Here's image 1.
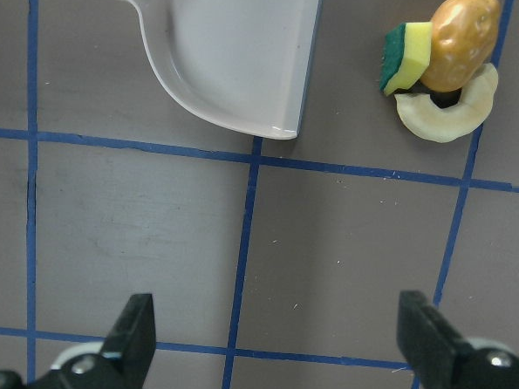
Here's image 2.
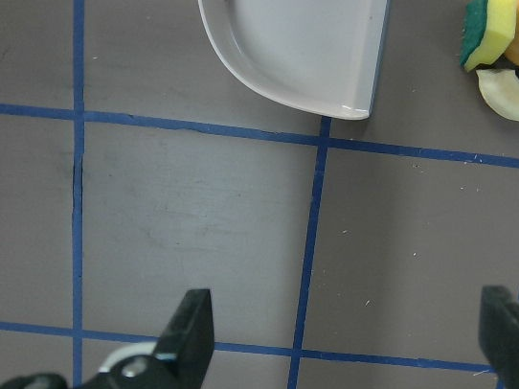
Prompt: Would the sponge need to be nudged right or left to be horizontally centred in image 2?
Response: left

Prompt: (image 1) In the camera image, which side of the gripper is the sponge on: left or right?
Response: right

